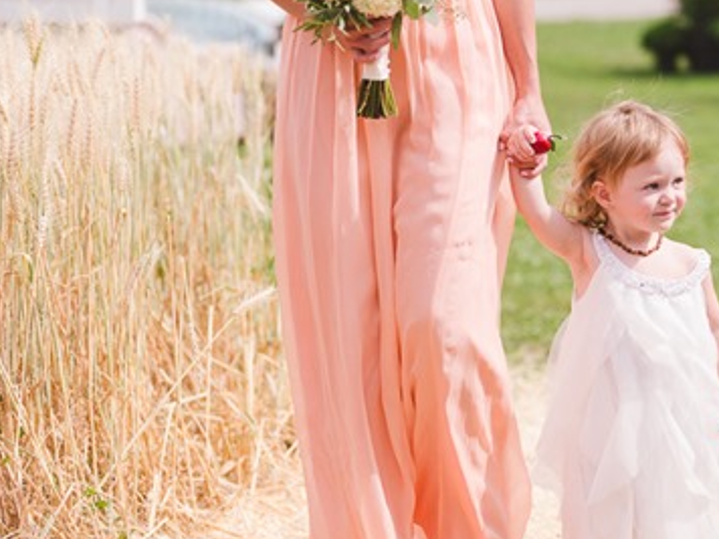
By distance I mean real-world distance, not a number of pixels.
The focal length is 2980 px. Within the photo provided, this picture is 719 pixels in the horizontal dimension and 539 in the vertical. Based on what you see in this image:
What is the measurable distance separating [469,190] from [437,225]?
5.2 inches

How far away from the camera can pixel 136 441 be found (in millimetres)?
8277

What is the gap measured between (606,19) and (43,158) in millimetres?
32353

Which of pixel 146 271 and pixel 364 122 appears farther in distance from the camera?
pixel 146 271

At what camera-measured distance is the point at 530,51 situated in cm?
725

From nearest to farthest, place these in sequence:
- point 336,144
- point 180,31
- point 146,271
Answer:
point 336,144, point 146,271, point 180,31

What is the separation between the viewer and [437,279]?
6984mm

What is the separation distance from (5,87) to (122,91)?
99 centimetres

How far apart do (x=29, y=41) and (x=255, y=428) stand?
2245 millimetres

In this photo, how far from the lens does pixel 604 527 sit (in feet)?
23.3

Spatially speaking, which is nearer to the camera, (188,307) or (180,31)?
(188,307)

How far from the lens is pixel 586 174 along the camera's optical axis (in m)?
7.39

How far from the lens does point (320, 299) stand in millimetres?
7143

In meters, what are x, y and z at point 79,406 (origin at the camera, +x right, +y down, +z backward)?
(-0.74, 0.36, -7.88)

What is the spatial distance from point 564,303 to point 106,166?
7303mm

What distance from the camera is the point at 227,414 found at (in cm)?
952

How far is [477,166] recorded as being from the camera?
712 cm

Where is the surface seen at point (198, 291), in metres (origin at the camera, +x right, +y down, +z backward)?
(-0.52, 0.07, -9.57)

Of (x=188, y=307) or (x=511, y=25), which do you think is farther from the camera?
(x=188, y=307)

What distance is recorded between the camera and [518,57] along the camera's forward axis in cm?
725

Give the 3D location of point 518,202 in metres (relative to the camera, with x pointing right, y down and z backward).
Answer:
(0.39, -0.16, -7.31)

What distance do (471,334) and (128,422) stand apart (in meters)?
1.58

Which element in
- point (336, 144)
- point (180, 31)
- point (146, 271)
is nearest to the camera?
point (336, 144)
